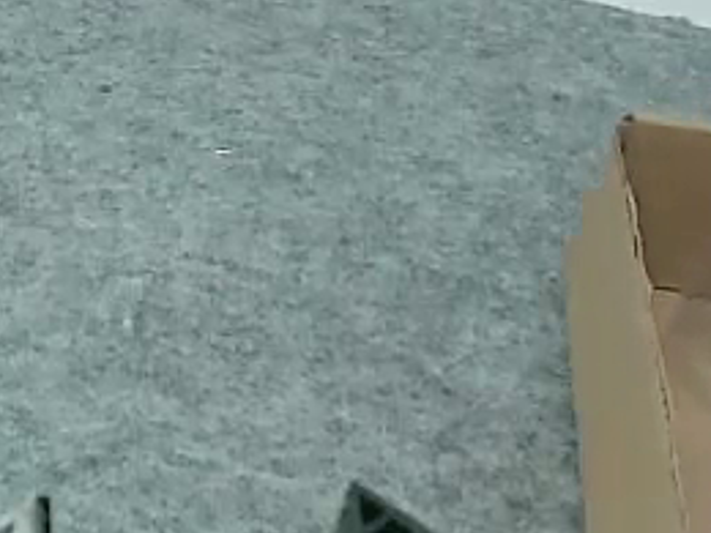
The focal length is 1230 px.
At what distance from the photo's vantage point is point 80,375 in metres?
0.319

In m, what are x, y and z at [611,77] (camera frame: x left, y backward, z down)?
(-0.094, -0.486, -0.070)

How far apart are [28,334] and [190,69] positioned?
145 millimetres

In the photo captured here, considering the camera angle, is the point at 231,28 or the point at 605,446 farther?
the point at 231,28

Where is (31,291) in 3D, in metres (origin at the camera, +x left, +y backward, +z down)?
(0.091, -0.341, 0.007)

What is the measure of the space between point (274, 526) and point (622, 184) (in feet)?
0.461

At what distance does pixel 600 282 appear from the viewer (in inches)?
13.87

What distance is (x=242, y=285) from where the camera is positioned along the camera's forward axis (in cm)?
35.8

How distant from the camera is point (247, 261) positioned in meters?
0.366

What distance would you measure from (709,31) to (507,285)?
0.194m

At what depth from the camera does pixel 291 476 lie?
30.6 cm

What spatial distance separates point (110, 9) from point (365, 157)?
0.119 metres

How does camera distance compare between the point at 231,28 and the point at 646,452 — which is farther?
the point at 231,28

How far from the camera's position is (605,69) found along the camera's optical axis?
49.1 cm

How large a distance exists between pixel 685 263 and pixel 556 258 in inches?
1.46

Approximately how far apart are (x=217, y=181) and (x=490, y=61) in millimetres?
137

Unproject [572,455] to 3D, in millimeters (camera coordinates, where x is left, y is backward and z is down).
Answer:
(-58, -339, 51)

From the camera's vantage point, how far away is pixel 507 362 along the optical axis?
1.178 ft

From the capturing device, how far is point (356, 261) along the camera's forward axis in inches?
14.83

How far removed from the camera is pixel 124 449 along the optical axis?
0.993ft
